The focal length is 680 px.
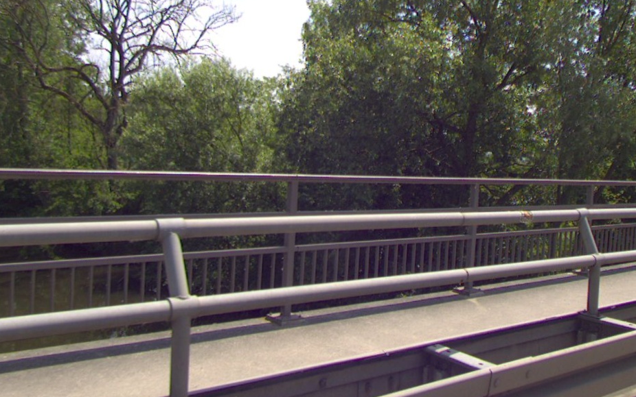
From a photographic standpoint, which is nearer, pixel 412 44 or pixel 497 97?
pixel 412 44

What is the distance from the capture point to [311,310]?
106 ft

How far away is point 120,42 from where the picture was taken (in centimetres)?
4297

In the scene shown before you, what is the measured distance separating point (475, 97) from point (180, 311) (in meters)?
26.6

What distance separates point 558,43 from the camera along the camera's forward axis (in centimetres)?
1693

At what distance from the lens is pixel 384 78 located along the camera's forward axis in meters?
18.4

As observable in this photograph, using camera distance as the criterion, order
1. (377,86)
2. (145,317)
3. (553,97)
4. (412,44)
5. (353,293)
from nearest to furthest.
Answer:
1. (412,44)
2. (377,86)
3. (553,97)
4. (353,293)
5. (145,317)

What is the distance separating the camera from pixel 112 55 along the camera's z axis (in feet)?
160

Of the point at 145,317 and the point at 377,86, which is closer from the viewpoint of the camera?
the point at 377,86

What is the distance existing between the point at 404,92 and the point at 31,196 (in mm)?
53485

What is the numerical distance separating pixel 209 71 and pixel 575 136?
14.4 meters

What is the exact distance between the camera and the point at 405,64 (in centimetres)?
1624

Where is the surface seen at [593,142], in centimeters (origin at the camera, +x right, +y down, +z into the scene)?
(821, -159, 2012)

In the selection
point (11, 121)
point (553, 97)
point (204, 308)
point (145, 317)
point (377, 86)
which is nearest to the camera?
point (377, 86)

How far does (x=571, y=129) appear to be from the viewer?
19455 mm

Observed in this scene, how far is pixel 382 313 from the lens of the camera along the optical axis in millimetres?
30448

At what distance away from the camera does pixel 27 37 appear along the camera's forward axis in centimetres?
4847

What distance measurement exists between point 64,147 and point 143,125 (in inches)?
1027

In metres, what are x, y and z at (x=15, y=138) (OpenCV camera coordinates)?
(-21.92, -4.20, 49.79)

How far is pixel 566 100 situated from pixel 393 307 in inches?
456

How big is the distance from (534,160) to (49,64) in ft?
109

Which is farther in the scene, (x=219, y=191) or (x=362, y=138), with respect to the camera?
(x=219, y=191)

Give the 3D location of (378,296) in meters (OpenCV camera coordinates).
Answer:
(2.21, 3.47, 25.02)
